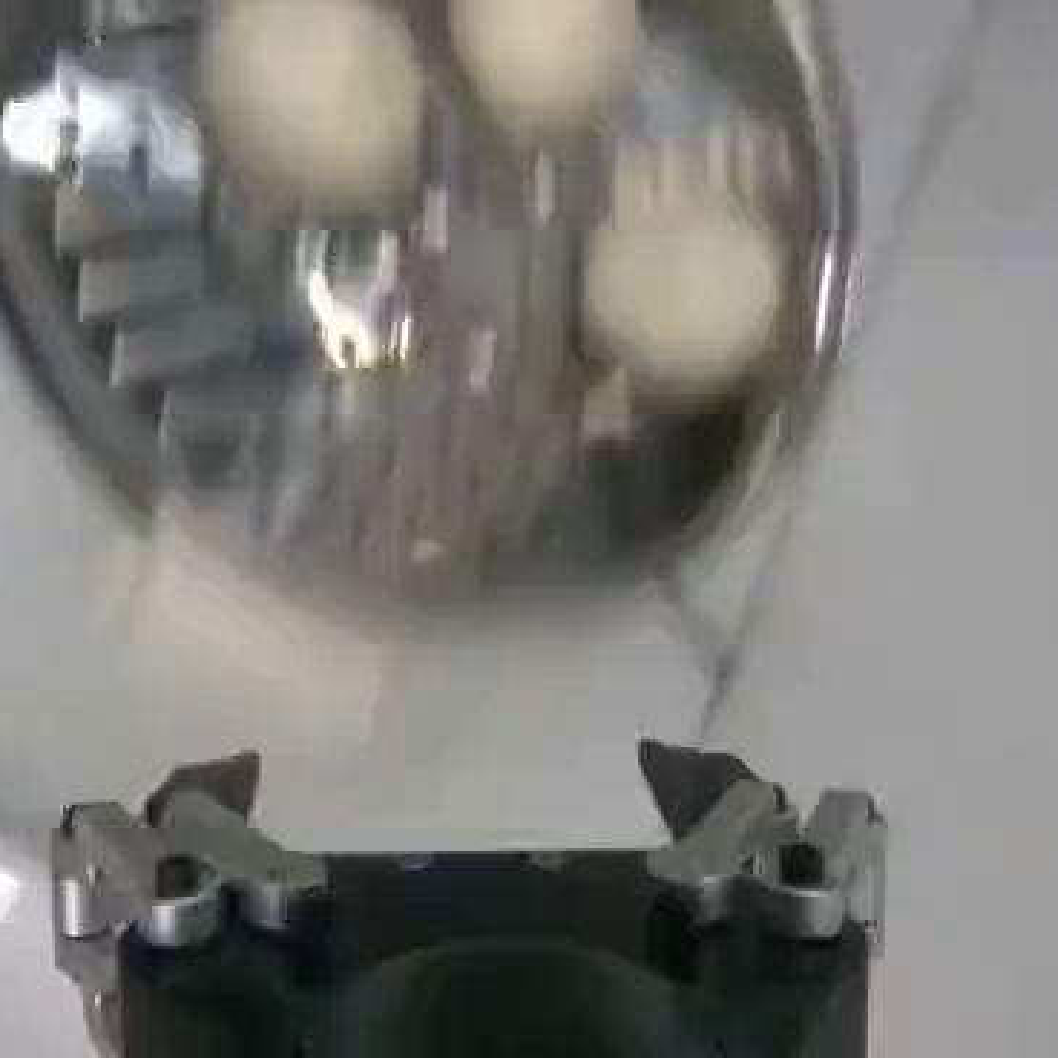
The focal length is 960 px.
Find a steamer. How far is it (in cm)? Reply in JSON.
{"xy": [64, 317], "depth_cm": 29.3}
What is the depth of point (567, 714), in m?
0.548
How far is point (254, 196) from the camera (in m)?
0.323
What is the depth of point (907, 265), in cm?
62.5
